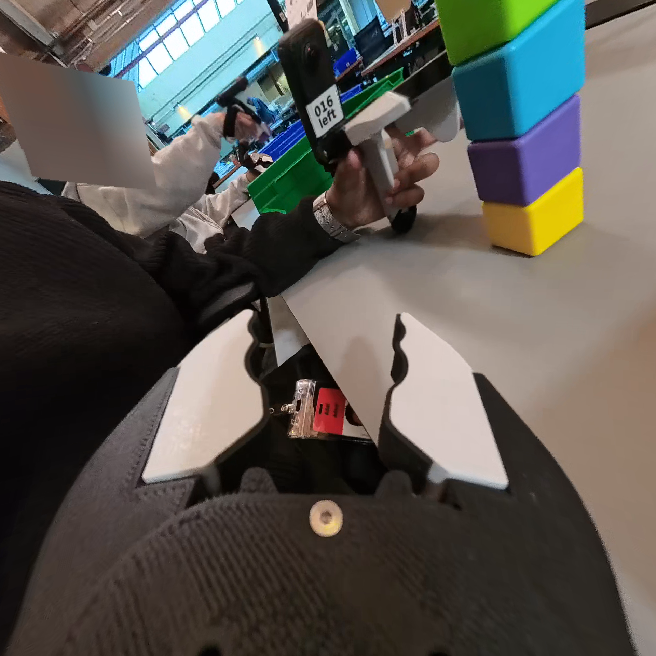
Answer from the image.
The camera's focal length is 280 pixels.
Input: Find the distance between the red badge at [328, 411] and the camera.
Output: About 236 millimeters
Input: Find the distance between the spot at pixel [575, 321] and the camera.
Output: About 156 millimeters
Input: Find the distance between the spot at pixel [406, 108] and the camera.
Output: About 172 millimeters
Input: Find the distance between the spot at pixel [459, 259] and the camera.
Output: About 240 millimeters
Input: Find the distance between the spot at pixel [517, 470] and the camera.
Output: About 63 millimeters
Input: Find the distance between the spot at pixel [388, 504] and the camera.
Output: About 53 millimeters
